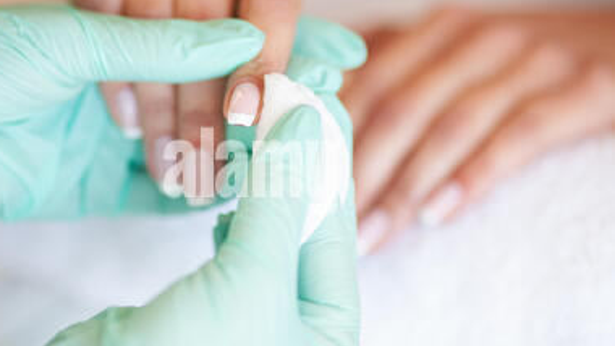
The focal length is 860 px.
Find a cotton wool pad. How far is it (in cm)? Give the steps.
Pixel: (327, 156)
Edge pixels: (277, 73), (335, 206)
Apparent size = sqrt((335 - 277)^2 + (206 - 73)^2) = 145 px
True size ≈ 4.8 cm
Distance = focal length * true size / apparent size = 860 * 4.8 / 145 = 28.5 cm
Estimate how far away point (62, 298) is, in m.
0.368
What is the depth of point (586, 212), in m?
0.328
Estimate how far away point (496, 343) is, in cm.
31.2
